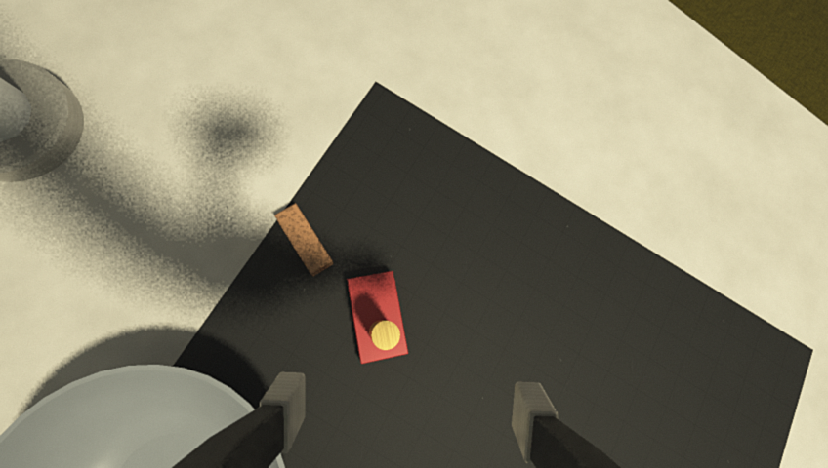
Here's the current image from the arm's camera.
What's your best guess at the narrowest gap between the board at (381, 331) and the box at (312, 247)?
0.018 m
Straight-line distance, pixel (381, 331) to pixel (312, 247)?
0.092 m
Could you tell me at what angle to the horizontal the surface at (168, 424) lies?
11°
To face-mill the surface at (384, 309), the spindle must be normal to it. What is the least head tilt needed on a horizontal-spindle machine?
90°
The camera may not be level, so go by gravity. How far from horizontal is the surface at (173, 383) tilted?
57°
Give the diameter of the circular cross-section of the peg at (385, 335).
0.017 m
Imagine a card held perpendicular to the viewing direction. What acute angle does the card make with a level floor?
14°
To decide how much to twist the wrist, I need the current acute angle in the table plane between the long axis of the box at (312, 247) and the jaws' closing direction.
54°
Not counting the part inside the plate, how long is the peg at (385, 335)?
0.051 m
